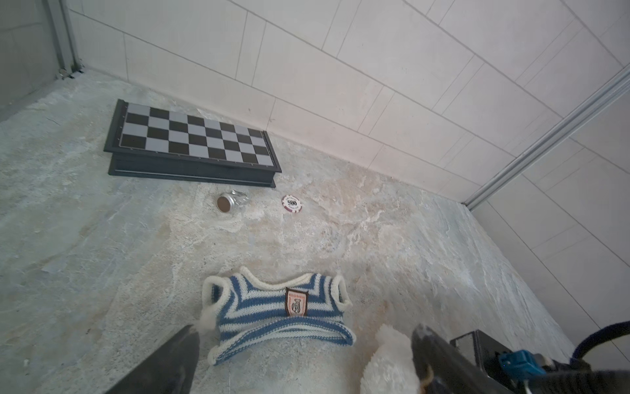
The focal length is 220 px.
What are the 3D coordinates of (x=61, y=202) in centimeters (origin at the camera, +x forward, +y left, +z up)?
(25.5, 28.1, 0.9)

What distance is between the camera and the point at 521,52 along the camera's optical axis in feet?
1.680

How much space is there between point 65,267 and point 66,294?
2.7 cm

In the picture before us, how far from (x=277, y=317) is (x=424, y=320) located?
0.265 m

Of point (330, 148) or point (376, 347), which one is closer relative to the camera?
point (376, 347)

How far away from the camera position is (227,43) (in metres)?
0.451

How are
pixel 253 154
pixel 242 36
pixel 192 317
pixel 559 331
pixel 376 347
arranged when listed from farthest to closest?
pixel 559 331 → pixel 242 36 → pixel 253 154 → pixel 376 347 → pixel 192 317

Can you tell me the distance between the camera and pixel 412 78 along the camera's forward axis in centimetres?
53.3

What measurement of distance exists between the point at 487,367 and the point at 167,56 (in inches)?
25.33

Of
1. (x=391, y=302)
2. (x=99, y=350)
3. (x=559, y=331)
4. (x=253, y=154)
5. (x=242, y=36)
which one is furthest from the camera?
(x=559, y=331)

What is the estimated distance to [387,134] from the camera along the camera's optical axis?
0.629m

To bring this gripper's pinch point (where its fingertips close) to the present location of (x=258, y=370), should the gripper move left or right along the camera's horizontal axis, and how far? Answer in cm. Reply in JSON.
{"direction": "left", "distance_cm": 4.7}

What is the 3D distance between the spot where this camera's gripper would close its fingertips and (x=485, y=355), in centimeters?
14.8

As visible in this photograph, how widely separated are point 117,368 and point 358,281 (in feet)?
1.010

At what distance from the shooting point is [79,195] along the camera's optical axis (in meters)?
0.268

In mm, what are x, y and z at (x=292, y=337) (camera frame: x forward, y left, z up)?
(264, 13, -142)

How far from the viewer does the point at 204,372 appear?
0.213 metres

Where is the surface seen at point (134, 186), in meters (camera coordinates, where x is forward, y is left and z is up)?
(0.306, 0.236, 0.032)

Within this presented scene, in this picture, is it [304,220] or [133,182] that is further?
[304,220]

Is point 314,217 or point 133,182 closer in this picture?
point 133,182

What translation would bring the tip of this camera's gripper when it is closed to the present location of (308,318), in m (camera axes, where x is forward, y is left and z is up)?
(0.172, -0.007, -0.072)

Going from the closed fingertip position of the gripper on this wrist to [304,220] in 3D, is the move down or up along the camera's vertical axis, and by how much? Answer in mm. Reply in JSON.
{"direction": "up", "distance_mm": 32}

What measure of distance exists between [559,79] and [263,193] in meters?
0.794

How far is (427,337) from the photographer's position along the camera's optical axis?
0.270 ft

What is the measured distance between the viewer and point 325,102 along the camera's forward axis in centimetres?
55.4

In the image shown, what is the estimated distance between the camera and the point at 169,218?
0.974 ft

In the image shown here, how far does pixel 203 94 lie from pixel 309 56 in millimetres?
254
